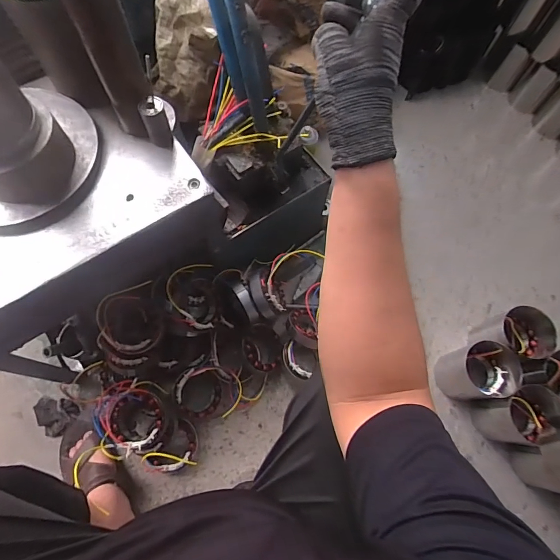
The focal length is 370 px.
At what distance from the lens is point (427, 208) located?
1240 mm

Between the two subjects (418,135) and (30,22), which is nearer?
(30,22)

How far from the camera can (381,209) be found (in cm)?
33.3

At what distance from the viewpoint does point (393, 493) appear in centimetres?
30.4

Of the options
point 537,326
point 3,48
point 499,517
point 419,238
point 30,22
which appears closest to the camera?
point 499,517

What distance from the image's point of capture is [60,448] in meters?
0.830

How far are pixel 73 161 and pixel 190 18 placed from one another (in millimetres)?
372

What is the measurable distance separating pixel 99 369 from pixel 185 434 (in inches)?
9.98

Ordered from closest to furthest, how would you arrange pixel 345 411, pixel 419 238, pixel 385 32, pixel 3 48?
pixel 385 32 → pixel 345 411 → pixel 3 48 → pixel 419 238

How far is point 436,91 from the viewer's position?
1.279 m

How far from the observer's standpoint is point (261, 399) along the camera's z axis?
0.918m

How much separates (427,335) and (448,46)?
3.124ft

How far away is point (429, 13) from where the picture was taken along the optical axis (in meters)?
1.255

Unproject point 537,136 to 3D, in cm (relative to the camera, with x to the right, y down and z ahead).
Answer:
(86.4, -48.2, 124.2)

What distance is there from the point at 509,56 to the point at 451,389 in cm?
112.9

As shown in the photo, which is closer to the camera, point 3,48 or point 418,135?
point 3,48

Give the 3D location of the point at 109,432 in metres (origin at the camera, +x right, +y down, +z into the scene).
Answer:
(-0.345, 0.308, 0.750)

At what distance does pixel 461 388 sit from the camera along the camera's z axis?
866mm

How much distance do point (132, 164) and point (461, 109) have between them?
117.0 centimetres

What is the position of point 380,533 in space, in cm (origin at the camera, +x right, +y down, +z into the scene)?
(7.6, 19.2, 28.1)

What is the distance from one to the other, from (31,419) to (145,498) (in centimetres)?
32.4

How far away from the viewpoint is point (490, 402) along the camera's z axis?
2.698 feet

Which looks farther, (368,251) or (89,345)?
(89,345)
